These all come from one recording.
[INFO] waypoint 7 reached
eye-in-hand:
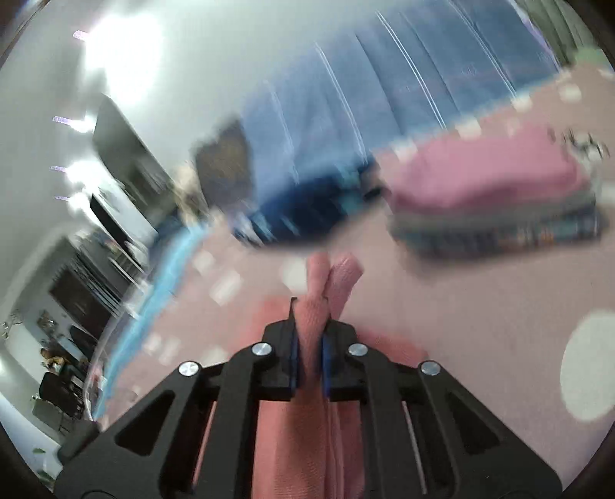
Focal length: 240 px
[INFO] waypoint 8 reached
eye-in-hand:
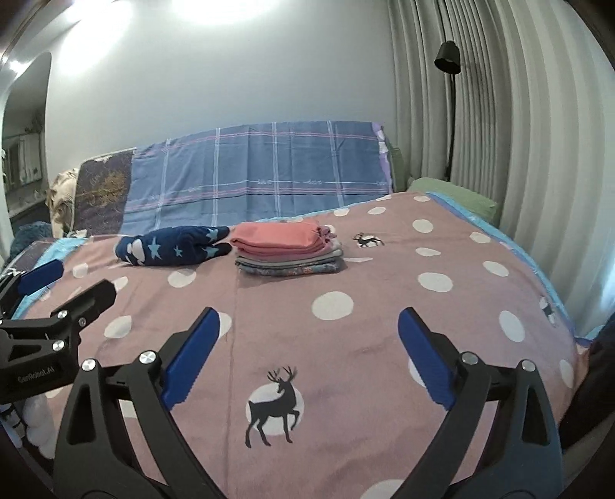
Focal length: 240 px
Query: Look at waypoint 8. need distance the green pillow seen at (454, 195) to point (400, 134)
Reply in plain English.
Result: About 0.801 m apart.
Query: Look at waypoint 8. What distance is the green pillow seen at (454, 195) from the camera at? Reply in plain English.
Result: Depth: 0.826 m.
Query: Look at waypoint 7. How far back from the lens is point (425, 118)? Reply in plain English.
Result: The camera is 0.637 m from point (425, 118).
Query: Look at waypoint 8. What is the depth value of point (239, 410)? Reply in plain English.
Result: About 0.218 m.
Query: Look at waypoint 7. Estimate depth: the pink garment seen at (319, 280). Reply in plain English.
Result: Somewhere near 0.128 m.
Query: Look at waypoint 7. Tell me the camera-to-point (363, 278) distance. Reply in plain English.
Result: Approximately 0.247 m.
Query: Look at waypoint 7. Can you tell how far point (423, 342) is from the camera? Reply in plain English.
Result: It's about 0.151 m away.
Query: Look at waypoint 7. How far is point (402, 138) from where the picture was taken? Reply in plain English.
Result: Somewhere near 0.697 m.
